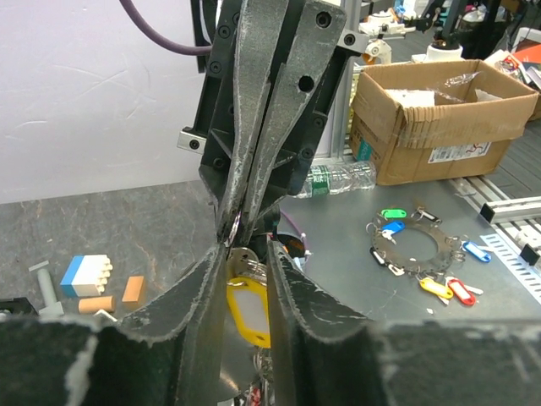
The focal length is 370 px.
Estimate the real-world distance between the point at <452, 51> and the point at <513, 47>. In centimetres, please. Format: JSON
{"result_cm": 280.2}
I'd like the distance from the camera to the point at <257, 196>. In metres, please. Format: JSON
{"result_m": 0.146}
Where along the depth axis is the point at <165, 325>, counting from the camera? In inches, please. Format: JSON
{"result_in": 2.7}
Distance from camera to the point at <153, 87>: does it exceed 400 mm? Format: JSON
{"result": true}
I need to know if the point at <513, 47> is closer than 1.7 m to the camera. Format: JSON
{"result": false}
